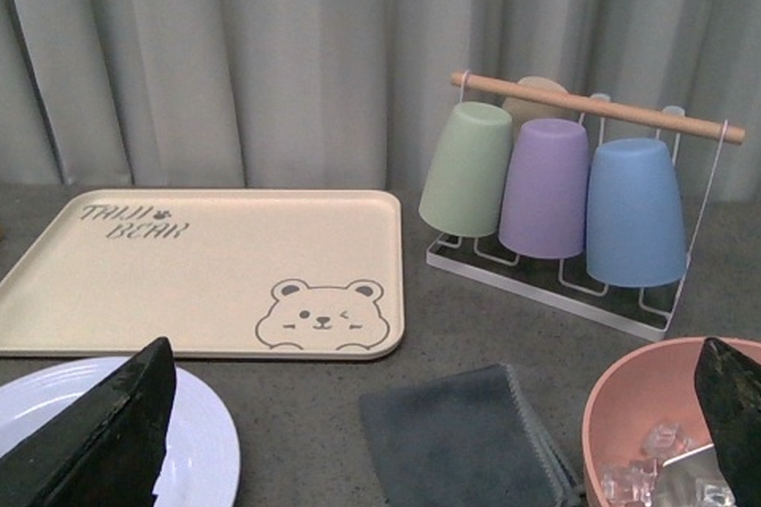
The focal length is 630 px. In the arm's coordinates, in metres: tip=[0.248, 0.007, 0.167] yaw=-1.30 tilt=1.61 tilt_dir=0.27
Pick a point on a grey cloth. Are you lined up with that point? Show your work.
Grey cloth: at (473, 457)
Where the gripper would land if lowered straight down: below the picture
Offset right in the picture ≈ 0.055 m
Offset up in the picture ≈ 0.223 m
Picture right, in the arm's axes = (cos(yaw), sin(yaw)) = (cos(-1.30), sin(-1.30)) = (0.267, -0.964)
Picture up, in the arm's axes = (-sin(yaw), cos(yaw)) = (0.964, 0.267)
Move = offset right × picture right + offset up × picture up = 0.055 × (0.267, -0.964) + 0.223 × (0.964, 0.267) = (0.230, 0.007) m
Target = tip + move = (0.248, 0.007) + (0.230, 0.007) = (0.478, 0.014) m
Distance to move = √(0.230² + 0.007²) = 0.230 m
Lined up (within 0.02 m)? 0.230 ≥ 0.02, so no
